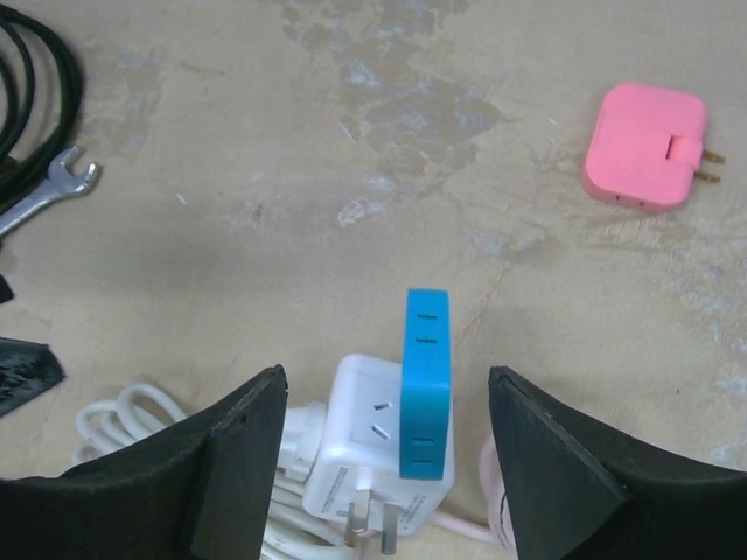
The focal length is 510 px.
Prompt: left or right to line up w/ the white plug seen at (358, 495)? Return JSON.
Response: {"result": "left"}

